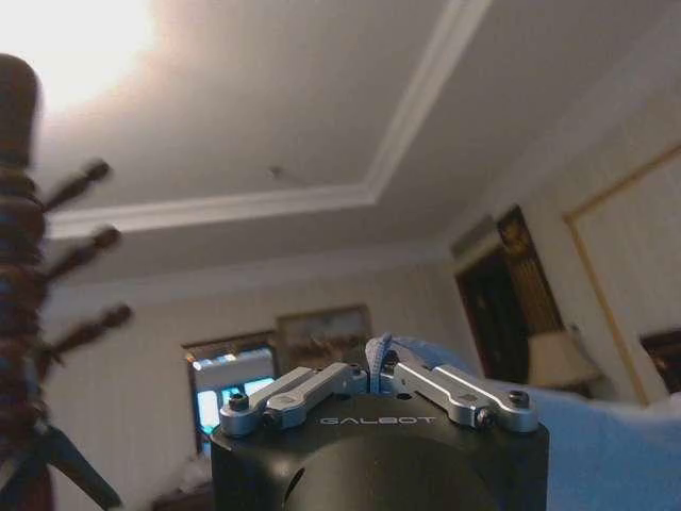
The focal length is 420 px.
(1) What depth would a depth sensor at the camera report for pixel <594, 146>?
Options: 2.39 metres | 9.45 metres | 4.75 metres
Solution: 2.39 metres
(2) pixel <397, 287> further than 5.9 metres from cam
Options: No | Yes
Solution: No
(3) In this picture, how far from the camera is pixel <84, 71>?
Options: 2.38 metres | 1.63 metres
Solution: 1.63 metres
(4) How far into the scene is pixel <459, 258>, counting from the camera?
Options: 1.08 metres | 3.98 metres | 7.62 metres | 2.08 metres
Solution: 3.98 metres
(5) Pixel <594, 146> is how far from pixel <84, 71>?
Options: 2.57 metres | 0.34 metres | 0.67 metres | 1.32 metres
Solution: 2.57 metres
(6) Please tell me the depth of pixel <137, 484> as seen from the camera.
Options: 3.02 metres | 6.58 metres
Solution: 3.02 metres
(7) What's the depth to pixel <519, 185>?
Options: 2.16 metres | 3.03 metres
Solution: 3.03 metres
